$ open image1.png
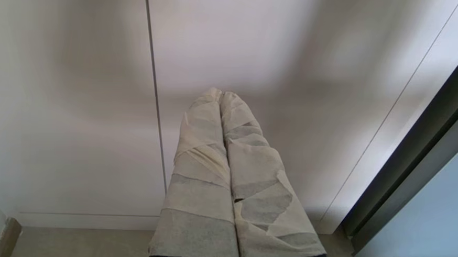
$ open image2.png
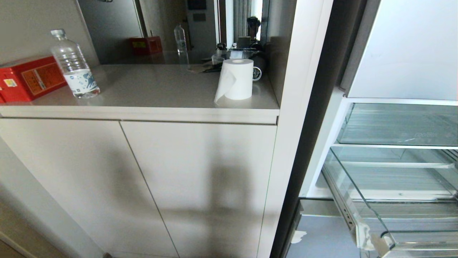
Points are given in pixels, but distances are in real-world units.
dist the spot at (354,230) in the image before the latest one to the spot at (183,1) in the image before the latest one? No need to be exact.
It comes to 915 millimeters.
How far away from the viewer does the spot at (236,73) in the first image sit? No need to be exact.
Roughly 598 millimeters from the viewpoint.
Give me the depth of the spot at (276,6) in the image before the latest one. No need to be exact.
Around 504 millimeters.
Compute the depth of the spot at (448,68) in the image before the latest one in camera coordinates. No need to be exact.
631 millimeters or so.
